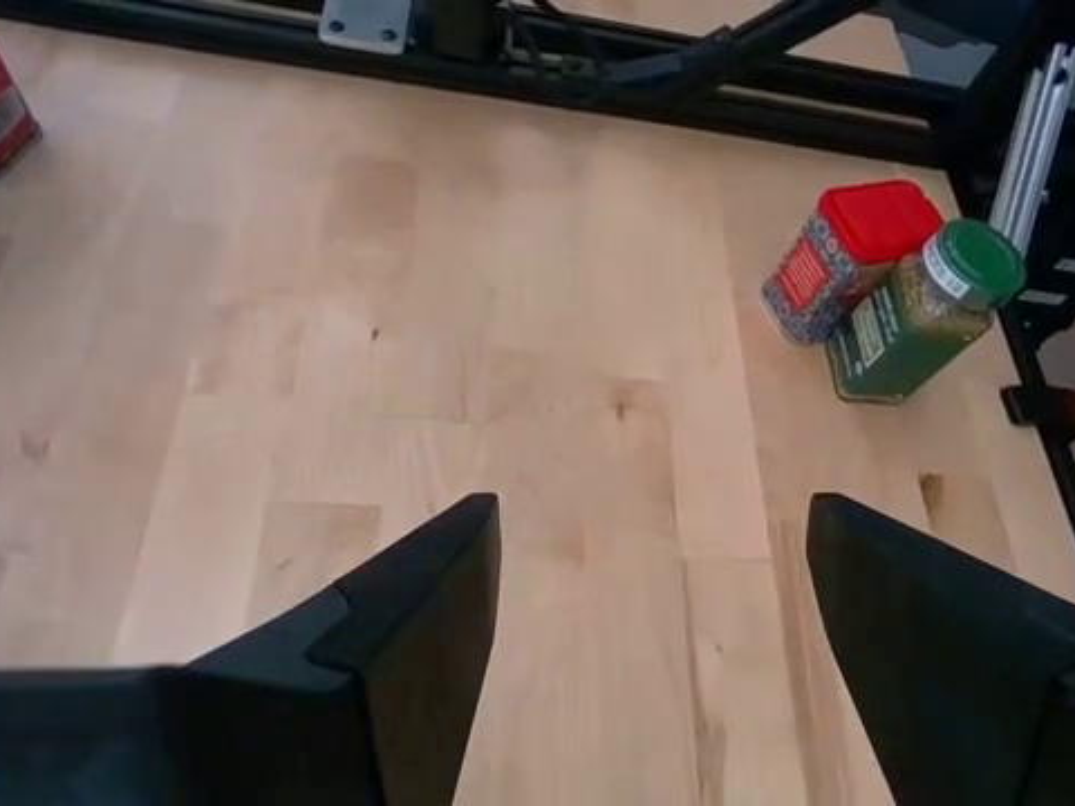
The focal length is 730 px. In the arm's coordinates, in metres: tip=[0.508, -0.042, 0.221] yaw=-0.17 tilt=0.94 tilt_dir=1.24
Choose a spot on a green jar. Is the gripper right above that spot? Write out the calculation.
Green jar: at (921, 310)
Where the gripper would land: (496, 747)
Error right in the image ~ 0.180 m
Error up in the image ~ 0.184 m
Image right, in the arm's axes = (cos(yaw), sin(yaw)) = (cos(-0.17), sin(-0.17)) = (0.986, -0.169)
Image up, in the arm's axes = (-sin(yaw), cos(yaw)) = (0.169, 0.986)
Move = error right * image right + error up * image up = 0.180 * (0.986, -0.169) + 0.184 * (0.169, 0.986) = (0.209, 0.151) m
New position = tip + move = (0.508, -0.042) + (0.209, 0.151) = (0.717, 0.109) m
Length of the move = sqrt(0.209**2 + 0.151**2) = 0.258 m
Lined up (within 0.02 m)? 0.258 >= 0.02, so no
